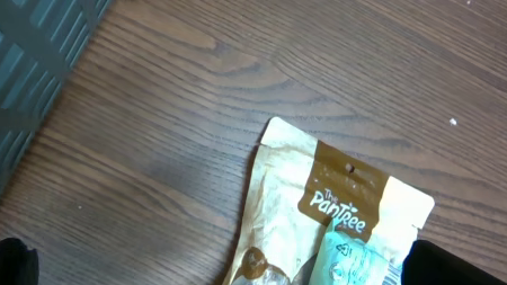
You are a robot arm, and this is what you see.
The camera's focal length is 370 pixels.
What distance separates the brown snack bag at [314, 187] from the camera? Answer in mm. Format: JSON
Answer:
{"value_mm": 281}
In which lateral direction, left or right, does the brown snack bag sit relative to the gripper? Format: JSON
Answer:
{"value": "right"}
